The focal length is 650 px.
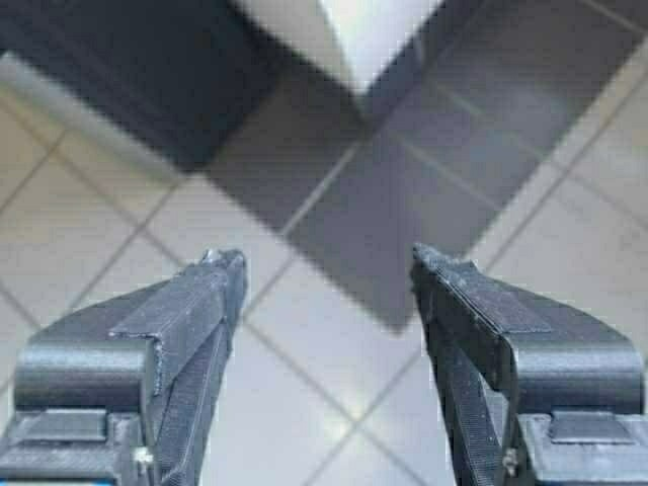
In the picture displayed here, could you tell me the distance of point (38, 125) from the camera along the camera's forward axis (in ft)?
4.722

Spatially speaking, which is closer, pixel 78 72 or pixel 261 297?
pixel 78 72

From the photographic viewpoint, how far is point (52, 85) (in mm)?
890

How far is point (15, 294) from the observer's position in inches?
53.65

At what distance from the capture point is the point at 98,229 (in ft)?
4.469

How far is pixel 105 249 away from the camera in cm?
135.0

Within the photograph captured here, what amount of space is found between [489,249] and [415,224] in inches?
5.70

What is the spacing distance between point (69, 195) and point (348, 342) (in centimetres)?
67.6

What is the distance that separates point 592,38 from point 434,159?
1.249 feet

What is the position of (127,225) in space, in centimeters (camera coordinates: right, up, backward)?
(-46.4, 0.0, -135.2)

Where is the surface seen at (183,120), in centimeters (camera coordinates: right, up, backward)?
(-29.6, 18.3, -115.3)

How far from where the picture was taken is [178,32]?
0.998 metres

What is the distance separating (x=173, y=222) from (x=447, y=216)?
21.60 inches

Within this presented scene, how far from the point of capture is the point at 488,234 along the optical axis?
1.219 metres

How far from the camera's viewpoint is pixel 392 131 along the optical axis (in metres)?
1.272

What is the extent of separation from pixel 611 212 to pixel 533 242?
0.501 ft

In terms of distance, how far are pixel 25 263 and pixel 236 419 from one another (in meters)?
0.563

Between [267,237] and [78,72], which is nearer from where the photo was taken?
[78,72]

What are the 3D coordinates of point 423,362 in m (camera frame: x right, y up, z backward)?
(0.130, -0.253, -1.204)

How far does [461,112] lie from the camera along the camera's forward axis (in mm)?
1260

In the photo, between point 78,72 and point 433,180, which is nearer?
point 78,72
